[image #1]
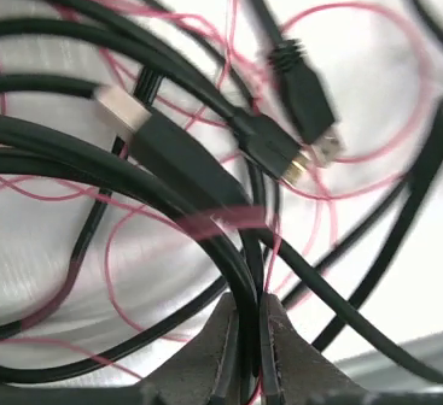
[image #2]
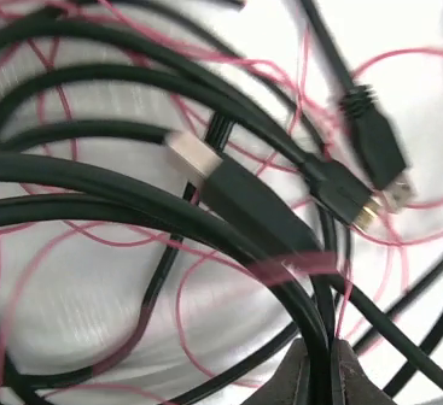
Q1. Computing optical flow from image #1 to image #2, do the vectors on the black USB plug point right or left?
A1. Right

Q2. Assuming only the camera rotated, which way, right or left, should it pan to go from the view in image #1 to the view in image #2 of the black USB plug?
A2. Left

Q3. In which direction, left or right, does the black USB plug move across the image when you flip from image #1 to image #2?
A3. Right

